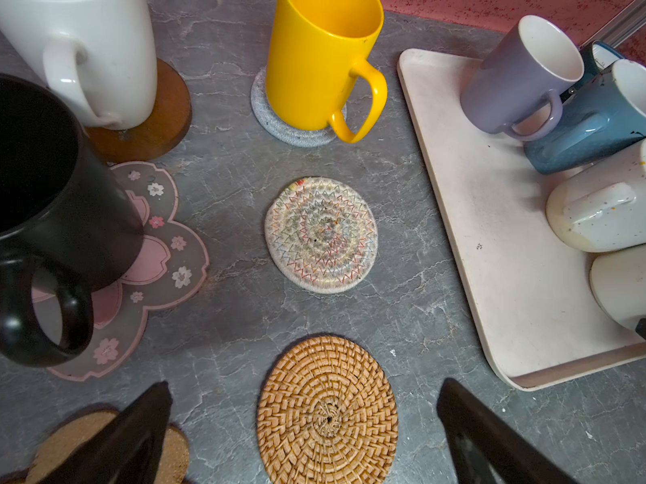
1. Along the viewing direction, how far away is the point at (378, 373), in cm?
Maybe 22.3 centimetres.
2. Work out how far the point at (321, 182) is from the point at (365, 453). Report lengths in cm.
Somewhere around 20.9 centimetres.
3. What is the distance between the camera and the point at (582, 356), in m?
0.299 metres.
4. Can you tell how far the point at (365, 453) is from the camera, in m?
I'd say 0.201 metres.
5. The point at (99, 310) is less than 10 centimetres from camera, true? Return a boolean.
False
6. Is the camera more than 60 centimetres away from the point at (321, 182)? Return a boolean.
False
